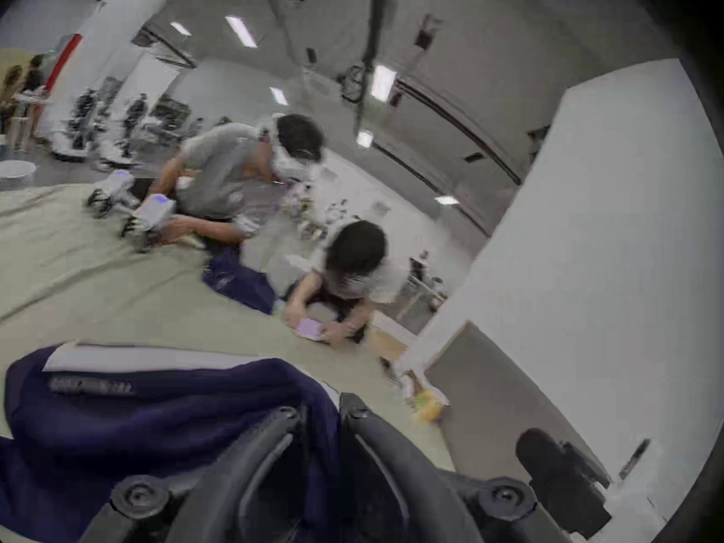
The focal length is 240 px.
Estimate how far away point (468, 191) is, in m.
8.347
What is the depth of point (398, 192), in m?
8.391
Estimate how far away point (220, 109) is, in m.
7.443
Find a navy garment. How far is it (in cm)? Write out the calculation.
Location: (234, 280)
Endpoints: (210, 259), (273, 308)
Size in the image = √((273 - 210)² + (308 - 259)²) = 80 px
Actual size ≈ 27.6 cm
Depth = focal length · actual size / size in the image = 240 · 27.6 / 80 = 82.8 cm
